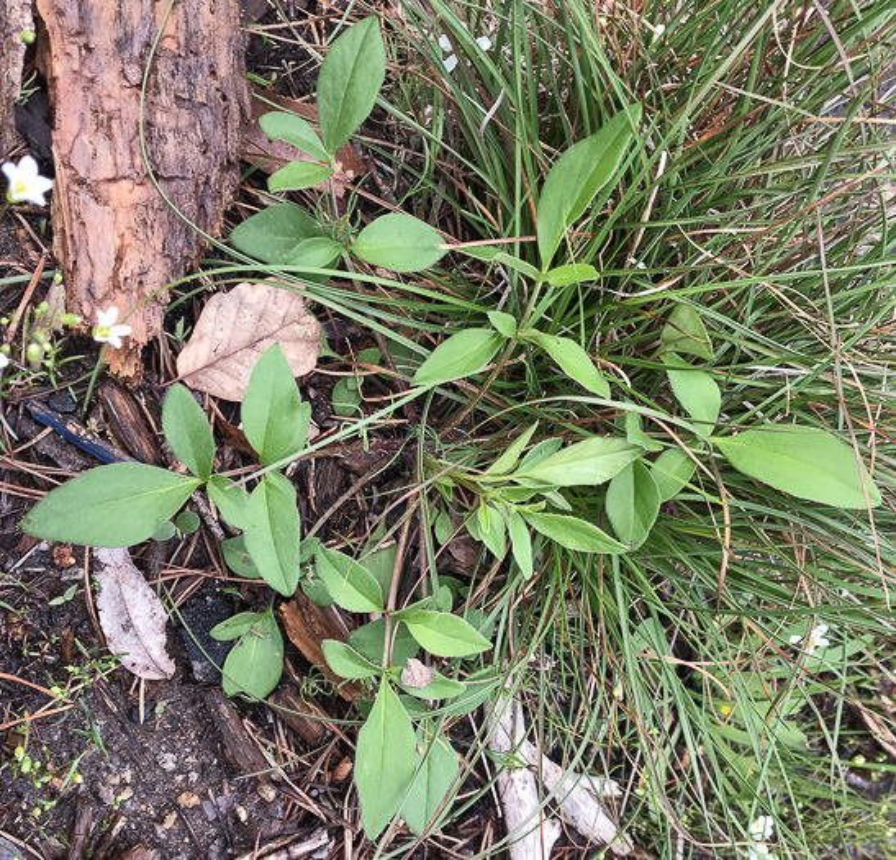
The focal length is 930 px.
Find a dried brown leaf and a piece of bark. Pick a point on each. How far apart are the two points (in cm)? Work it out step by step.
Dried brown leaf: pixel (248, 338), depth ≈ 24.0 cm
Piece of bark: pixel (289, 151), depth ≈ 25.3 cm
Offset in the image plane ≈ 5.3 cm
Depth offset = 25.3 - 24.0 = 1.3 cm
Distance = √(offset in the image plane² + depth offset²) = √(5.3² + 1.3²) = 5.5 cm
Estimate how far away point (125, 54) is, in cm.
22.2
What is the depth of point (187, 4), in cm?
22.7
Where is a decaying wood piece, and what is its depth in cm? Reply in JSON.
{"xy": [556, 785], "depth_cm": 25.3}
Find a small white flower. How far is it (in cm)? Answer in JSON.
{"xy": [451, 48], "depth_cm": 24.2}
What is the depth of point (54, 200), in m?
0.226
